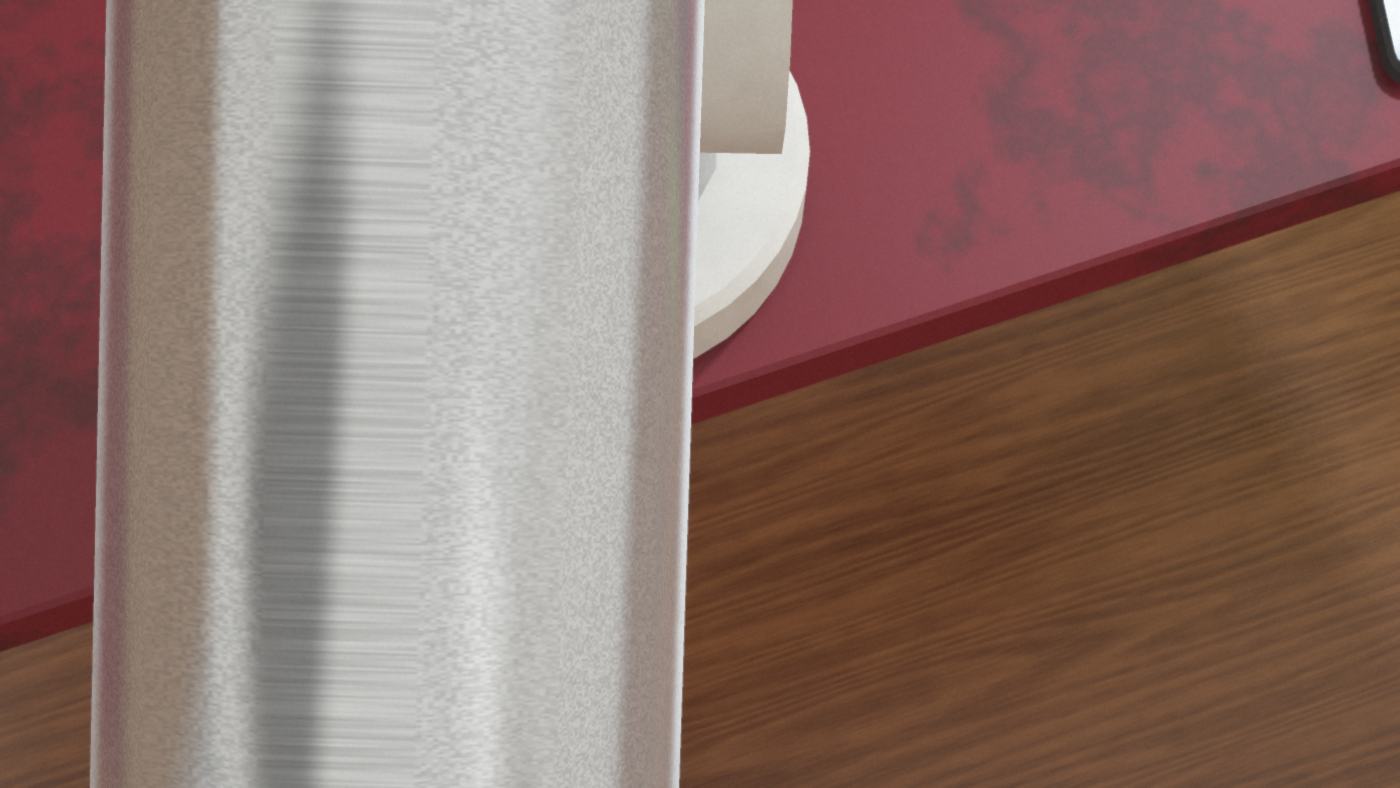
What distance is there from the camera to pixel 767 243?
1.673 feet

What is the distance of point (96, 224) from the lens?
551 millimetres

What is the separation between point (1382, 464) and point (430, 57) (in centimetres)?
133.7

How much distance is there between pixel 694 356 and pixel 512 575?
331 millimetres

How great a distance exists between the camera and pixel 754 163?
51.8 centimetres

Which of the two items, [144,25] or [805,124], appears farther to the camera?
[805,124]

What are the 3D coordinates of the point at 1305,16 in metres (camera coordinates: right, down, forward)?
(0.205, -0.128, 0.575)

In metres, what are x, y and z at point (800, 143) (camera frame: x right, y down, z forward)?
(0.031, -0.077, 0.522)

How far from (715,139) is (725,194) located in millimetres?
102

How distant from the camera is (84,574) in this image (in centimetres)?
51.3

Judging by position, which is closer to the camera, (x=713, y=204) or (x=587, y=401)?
(x=587, y=401)

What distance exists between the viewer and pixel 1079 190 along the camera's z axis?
554mm

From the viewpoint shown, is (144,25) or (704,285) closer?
(144,25)

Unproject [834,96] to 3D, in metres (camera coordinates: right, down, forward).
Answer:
(0.045, -0.099, 0.565)

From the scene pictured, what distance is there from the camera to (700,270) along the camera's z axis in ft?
1.662

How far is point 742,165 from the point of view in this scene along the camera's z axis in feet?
1.700

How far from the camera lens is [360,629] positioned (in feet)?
0.642

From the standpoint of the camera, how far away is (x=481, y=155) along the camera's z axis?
7.74 inches

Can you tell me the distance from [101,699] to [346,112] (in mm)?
82

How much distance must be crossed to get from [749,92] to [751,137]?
0.78 inches

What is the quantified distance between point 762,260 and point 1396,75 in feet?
0.746
